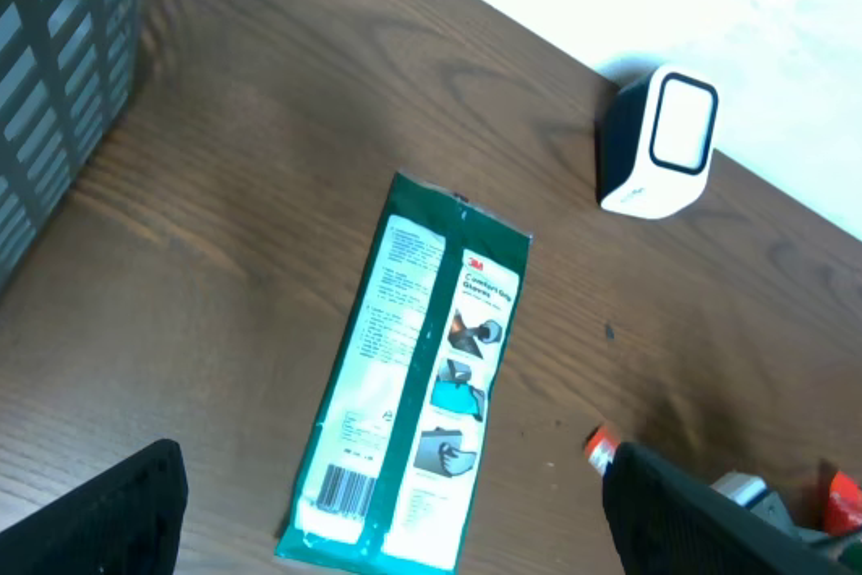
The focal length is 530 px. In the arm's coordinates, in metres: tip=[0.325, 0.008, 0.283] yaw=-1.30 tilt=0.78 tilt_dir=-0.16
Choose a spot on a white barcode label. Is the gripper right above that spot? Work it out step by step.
White barcode label: at (345, 493)
Spot straight below the gripper: (224, 425)
Error right in the image ≈ 0.084 m
Error up in the image ≈ -0.044 m
Image right, in the arm's axes = (cos(yaw), sin(yaw)) = (cos(-1.30), sin(-1.30)) = (0.267, -0.964)
Image up, in the arm's axes = (-sin(yaw), cos(yaw)) = (0.964, 0.267)
Move = error right * image right + error up * image up = 0.084 * (0.267, -0.964) + (-0.044) * (0.964, 0.267) = (-0.020, -0.093) m
Goal = tip + move = (0.325, 0.008) + (-0.020, -0.093) = (0.305, -0.085) m
Length of the move = sqrt((-0.020)^2 + (-0.093)^2) = 0.095 m
Lined up (within 0.02 m)? 0.095 >= 0.02, so no
